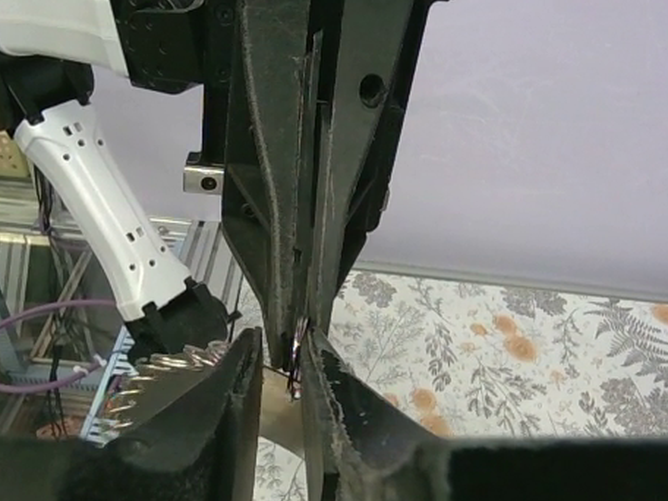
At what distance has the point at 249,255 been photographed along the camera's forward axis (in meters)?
0.194

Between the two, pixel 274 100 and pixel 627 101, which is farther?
pixel 627 101

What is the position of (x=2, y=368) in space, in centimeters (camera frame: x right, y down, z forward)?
(-37.4, 13.3, 61.0)

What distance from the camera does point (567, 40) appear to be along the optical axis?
670 mm

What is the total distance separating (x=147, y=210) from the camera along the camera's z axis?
0.840 metres

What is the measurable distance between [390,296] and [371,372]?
0.133 m

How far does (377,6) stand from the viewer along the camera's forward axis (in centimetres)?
16.9

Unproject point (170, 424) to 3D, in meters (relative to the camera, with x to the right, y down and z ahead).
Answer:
(-0.024, 0.026, 0.083)

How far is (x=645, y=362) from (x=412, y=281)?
0.303 m

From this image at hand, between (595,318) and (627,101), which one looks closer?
(627,101)

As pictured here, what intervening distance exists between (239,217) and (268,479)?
42.0 centimetres

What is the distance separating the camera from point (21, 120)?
0.455 metres

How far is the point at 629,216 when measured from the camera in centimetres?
82.3

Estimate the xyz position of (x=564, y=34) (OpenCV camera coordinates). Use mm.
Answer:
(256, -241, 666)

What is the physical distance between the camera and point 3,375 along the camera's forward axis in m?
0.604

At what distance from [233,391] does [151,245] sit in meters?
0.434

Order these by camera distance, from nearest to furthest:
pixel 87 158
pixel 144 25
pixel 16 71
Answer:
pixel 144 25
pixel 16 71
pixel 87 158

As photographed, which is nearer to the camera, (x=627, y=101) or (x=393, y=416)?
(x=393, y=416)

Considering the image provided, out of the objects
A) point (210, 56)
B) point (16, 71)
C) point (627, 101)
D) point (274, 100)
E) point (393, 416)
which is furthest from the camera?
point (627, 101)

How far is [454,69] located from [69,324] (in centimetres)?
55.4

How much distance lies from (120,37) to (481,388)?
538 mm

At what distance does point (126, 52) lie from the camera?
12.53 inches

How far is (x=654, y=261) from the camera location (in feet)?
2.868
